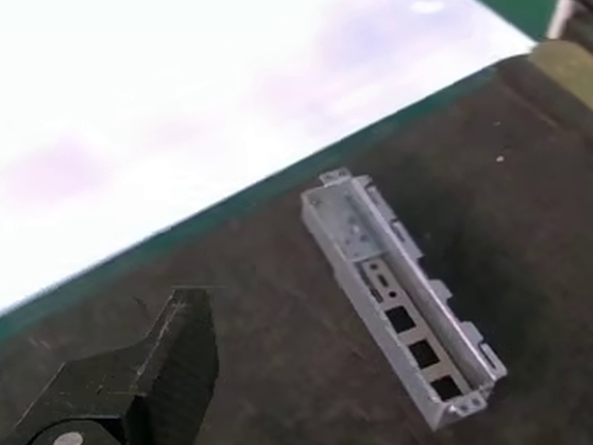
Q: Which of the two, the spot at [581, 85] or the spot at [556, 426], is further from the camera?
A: The spot at [581, 85]
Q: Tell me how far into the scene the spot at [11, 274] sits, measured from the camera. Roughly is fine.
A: 17 inches
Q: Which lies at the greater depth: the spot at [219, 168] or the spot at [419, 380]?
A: The spot at [219, 168]
